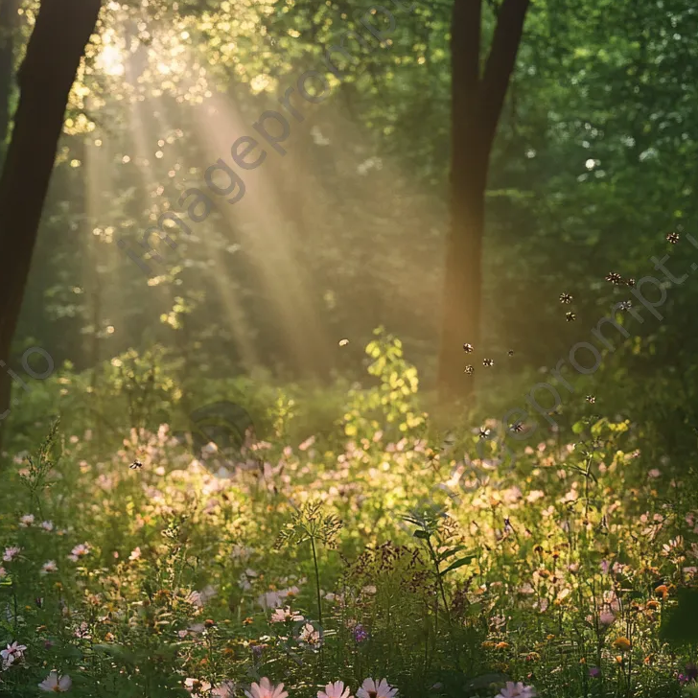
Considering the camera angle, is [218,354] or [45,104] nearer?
[45,104]

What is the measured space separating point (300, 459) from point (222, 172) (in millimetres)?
19590

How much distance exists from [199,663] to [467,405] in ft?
17.1

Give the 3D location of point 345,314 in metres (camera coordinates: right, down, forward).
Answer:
(-0.10, -0.97, 28.20)

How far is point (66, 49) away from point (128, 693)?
5.51m

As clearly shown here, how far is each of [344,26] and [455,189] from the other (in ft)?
13.9

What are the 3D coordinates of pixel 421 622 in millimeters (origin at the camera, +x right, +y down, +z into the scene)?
(302, 1143, 4098)

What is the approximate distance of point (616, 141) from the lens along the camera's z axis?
68.5 feet

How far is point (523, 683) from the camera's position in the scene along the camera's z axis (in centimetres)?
368

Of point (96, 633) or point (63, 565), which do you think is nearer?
point (96, 633)

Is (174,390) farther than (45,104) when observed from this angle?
Yes

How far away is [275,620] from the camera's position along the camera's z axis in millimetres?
4242

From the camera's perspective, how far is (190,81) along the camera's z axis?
21.4 m

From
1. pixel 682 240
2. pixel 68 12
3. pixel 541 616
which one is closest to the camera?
pixel 541 616

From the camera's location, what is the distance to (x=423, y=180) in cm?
2599

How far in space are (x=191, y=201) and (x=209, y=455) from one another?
16.6 m

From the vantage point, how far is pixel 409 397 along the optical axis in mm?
10595

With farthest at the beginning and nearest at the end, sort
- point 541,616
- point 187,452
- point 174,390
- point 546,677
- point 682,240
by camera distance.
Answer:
point 682,240 → point 174,390 → point 187,452 → point 541,616 → point 546,677

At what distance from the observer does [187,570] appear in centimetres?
504

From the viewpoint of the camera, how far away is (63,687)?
3.56 m

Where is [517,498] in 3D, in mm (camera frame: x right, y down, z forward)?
(996, 883, 5841)

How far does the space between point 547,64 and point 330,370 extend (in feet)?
37.6

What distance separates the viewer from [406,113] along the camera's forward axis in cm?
2237
